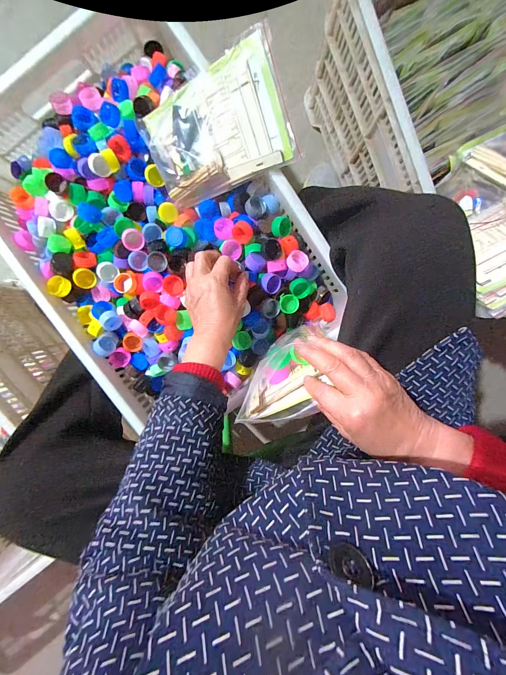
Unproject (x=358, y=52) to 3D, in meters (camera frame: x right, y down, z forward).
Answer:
(0.169, -0.456, 0.452)

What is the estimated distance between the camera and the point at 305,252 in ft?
1.57

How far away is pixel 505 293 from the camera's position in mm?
408

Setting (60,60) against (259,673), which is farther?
(60,60)

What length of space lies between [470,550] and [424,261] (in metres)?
0.25

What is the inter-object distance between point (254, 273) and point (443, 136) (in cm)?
41.9

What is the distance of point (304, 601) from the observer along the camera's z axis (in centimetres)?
15.3

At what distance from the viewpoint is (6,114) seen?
1.462 feet

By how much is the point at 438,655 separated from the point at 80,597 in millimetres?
252

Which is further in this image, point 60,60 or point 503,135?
point 503,135

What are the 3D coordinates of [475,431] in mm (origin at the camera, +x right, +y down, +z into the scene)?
(212, 90, 270)

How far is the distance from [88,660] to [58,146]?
2.061 feet

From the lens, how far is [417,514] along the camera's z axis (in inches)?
6.83

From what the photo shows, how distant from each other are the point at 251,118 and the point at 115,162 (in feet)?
0.76

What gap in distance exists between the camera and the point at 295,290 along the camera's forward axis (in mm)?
481

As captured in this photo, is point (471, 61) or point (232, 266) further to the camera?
point (471, 61)

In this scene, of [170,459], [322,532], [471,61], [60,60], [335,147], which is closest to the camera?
[322,532]

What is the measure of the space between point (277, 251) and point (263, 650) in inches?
17.19

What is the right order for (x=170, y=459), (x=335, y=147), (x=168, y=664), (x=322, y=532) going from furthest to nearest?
1. (x=335, y=147)
2. (x=170, y=459)
3. (x=322, y=532)
4. (x=168, y=664)

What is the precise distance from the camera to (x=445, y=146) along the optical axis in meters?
0.51

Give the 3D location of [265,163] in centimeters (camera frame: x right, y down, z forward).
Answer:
(1.9, -25.0, 40.7)

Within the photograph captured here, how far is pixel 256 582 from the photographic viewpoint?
0.527 feet

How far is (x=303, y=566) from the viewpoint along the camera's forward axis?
16.6 centimetres
